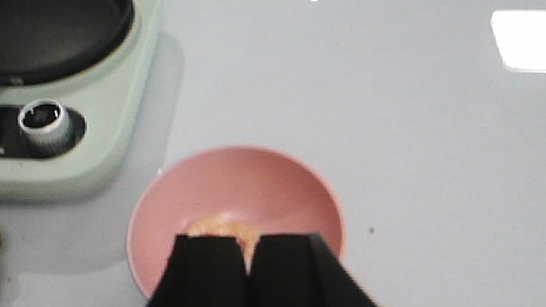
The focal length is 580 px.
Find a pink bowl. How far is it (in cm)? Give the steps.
Pixel: (258, 187)
Opposite edges: (128, 233), (328, 191)
Span in the image = √((328 − 128)² + (233 − 191)²) = 204 px
Real span ≈ 13.1 cm
Distance = focal length × real span ÷ span in the image = 580 × 13.1 ÷ 204 = 37.2 cm
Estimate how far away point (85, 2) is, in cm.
52.8
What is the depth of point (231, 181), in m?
0.409
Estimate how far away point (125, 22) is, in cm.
47.7
